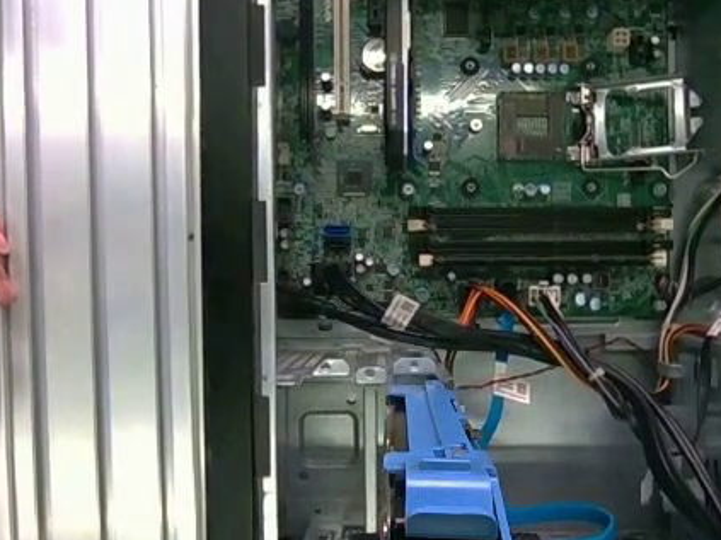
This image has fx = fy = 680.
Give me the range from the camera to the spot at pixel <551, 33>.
16.4 inches
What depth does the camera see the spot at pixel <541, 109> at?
16.3 inches
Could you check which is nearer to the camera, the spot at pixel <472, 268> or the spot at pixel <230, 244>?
The spot at pixel <230, 244>
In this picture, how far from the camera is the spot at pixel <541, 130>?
16.4 inches
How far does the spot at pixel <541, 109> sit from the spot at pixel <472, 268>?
4.2 inches
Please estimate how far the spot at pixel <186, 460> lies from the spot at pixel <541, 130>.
12.0 inches
